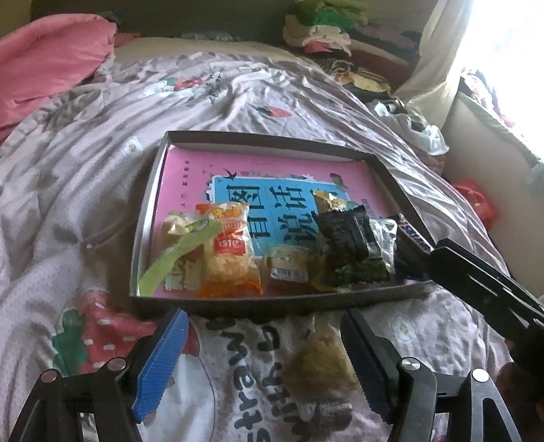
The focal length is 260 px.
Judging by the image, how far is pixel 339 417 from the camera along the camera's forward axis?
13.5cm

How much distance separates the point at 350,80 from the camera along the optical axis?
1.411 m

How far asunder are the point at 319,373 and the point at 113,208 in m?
0.231

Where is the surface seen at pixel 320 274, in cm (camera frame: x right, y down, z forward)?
(3.9, 4.2, 20.1)

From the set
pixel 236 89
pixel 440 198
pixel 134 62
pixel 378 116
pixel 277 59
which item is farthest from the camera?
pixel 378 116

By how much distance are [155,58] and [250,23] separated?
128.7 centimetres

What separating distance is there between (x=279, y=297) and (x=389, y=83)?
1.862m

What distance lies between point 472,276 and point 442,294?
0.185m

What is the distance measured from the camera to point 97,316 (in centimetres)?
13.5

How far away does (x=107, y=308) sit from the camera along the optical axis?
147 mm

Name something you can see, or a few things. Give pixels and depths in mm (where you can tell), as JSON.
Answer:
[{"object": "bright window", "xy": [530, 54]}, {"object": "dark green packet", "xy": [346, 237], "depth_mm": 198}, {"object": "clear-wrapped pastry", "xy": [323, 358]}, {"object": "shallow grey box", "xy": [280, 302], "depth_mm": 175}, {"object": "pink duvet", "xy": [8, 83]}, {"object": "orange packet", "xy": [229, 250], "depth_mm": 195}]

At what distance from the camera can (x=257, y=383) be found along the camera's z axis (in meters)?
0.153

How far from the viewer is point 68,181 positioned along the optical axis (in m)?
0.217

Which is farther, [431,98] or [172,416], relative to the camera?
[431,98]

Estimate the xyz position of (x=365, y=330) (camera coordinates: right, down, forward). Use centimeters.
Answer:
(3.8, 4.4, 9.3)

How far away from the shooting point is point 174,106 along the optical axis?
0.411m

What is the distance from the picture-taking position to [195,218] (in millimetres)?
212

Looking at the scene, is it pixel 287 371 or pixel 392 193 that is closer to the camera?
pixel 287 371
